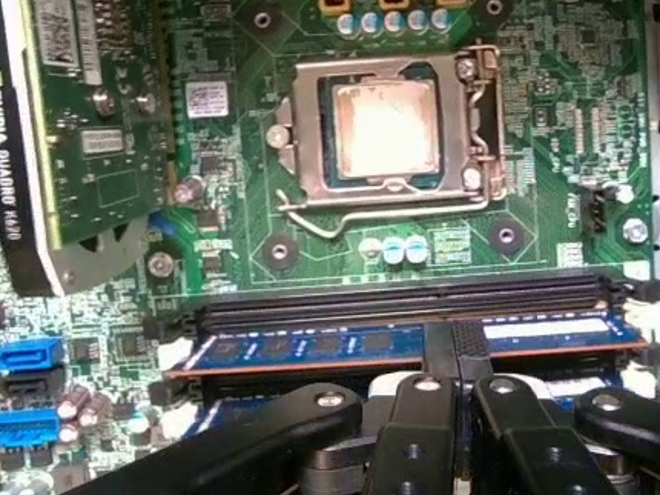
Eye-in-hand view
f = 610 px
1. Need to know how long the CPU socket is before moving on. Round it.
Best guess, 0.07 m.
2. Can you estimate how wide the CPU socket actually is? Round it.
It's about 0.05 m across.
